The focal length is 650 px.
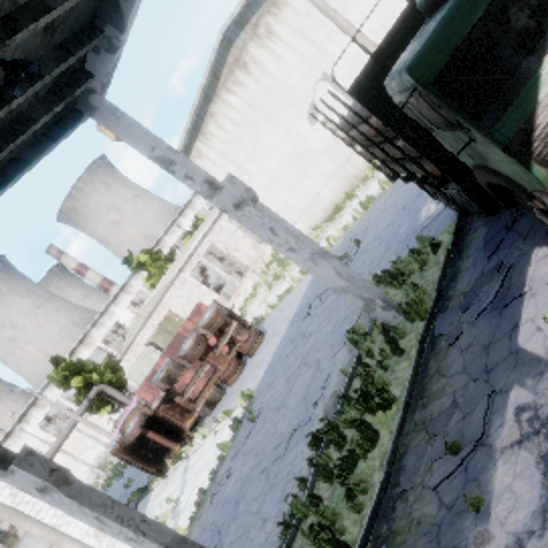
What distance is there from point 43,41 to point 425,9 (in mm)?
6142

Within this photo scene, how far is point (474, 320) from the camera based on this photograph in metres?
10.9

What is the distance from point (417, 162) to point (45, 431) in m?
69.2

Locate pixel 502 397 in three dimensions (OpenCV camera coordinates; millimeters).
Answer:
(3218, 1732, 8514)

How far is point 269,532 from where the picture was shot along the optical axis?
13380 mm

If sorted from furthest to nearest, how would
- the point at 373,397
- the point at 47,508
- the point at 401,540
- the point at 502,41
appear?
the point at 47,508
the point at 373,397
the point at 502,41
the point at 401,540

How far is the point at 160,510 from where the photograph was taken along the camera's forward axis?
84.2 ft

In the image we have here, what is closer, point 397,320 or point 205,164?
point 397,320

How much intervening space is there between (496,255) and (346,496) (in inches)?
207

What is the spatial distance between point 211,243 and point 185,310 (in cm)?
511

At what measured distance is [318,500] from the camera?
11310 mm

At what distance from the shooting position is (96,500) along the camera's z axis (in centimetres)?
937

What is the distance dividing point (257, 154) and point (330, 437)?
22613 millimetres

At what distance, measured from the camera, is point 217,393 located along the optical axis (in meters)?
30.3

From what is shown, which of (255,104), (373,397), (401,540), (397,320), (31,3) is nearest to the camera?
(401,540)

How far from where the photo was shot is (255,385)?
25.1 meters

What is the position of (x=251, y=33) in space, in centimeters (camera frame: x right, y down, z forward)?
(-62, -1020, 3011)

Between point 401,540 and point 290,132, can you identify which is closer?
point 401,540

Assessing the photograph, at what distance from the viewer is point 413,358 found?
40.5 feet

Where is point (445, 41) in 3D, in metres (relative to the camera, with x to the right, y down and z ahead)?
(2.11, -2.72, 7.88)

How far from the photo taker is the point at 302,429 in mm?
16012

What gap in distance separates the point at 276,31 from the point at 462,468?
25.0 meters

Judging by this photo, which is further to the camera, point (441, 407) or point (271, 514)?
point (271, 514)
